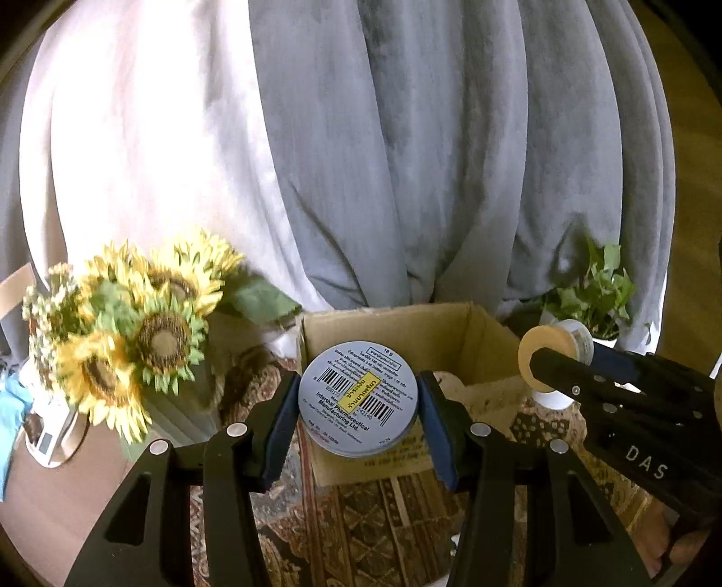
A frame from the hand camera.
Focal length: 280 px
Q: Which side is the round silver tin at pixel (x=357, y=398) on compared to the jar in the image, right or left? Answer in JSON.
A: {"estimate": "left"}
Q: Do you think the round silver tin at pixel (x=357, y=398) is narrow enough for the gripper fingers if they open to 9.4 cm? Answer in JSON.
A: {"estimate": true}
